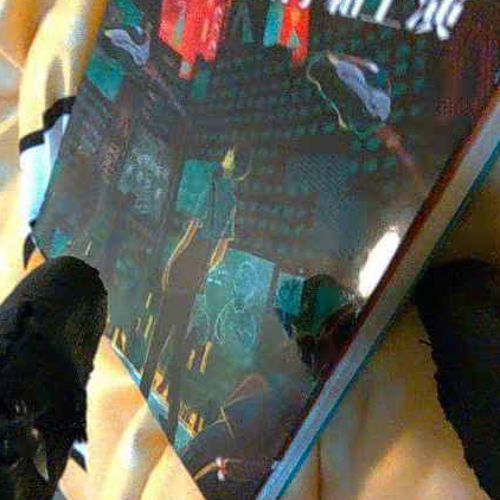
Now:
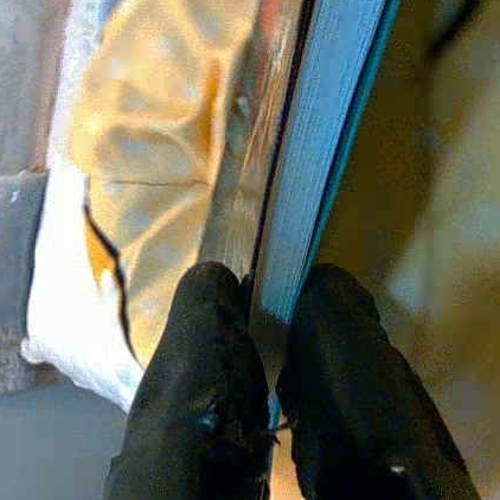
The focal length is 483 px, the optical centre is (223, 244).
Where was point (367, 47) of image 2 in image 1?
moved
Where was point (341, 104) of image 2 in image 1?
moved
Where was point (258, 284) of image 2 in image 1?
moved
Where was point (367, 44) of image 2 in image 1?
moved
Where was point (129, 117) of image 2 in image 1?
out of view
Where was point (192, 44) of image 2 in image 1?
out of view
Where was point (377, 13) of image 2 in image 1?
moved
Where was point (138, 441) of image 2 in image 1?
on the gripper
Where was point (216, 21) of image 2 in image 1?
out of view
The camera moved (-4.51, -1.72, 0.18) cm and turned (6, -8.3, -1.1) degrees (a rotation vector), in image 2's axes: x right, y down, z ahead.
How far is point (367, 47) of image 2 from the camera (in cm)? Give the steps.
Same point in image 1: it moved, so can't triangulate
Estimated depth ~ 6.3 cm
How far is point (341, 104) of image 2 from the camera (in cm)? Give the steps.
Same point in image 1: it moved, so can't triangulate
Estimated depth ~ 6.5 cm
